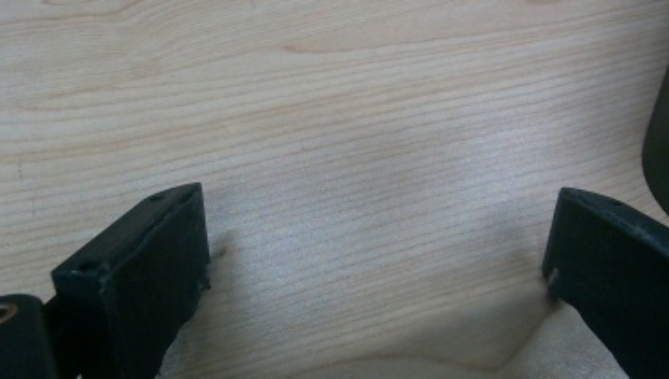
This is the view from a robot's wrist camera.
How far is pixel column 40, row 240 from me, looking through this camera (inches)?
approx. 5.2 inches
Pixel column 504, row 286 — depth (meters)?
approx. 0.126 meters
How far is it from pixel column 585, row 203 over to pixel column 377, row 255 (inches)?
approx. 2.5 inches
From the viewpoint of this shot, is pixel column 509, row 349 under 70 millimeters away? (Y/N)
N
